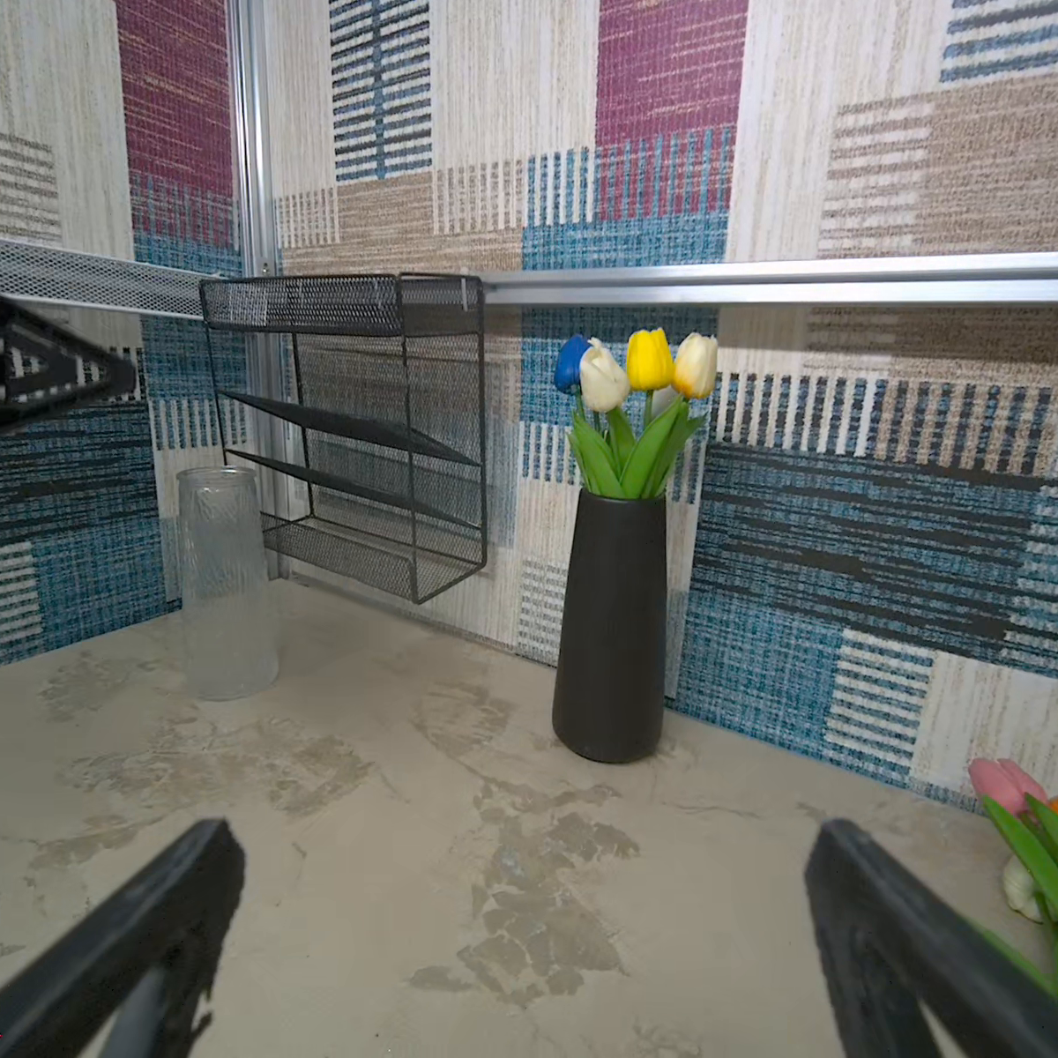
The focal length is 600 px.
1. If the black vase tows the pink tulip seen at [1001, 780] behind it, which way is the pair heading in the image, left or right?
left
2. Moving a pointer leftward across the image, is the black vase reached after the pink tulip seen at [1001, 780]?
yes
